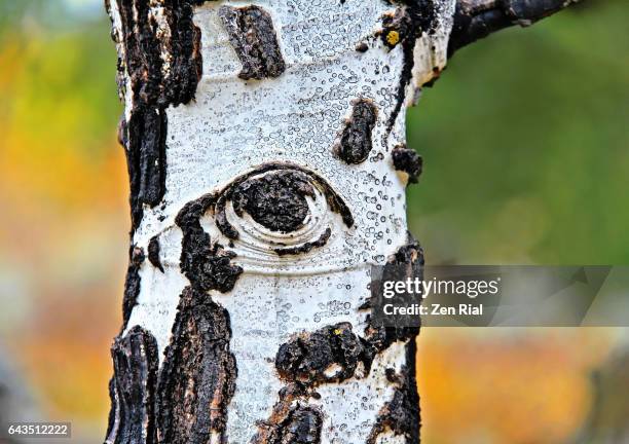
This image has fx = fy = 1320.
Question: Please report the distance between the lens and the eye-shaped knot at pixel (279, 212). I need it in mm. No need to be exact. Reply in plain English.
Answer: Relative to the camera, the eye-shaped knot at pixel (279, 212) sits at a depth of 777 millimetres.

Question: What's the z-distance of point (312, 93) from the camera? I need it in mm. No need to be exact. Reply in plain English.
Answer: The range from the camera to point (312, 93) is 804 millimetres.

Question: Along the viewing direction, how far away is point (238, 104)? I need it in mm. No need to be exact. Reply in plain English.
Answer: The camera is separated from point (238, 104) by 803 millimetres.

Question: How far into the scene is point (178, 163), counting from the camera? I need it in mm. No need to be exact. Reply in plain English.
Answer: Looking through the camera, point (178, 163) is about 814 millimetres away.

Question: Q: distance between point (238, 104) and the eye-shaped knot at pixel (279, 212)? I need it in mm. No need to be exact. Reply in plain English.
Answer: The Euclidean distance from point (238, 104) to the eye-shaped knot at pixel (279, 212) measures 75 millimetres.

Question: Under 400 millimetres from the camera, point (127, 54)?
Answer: no

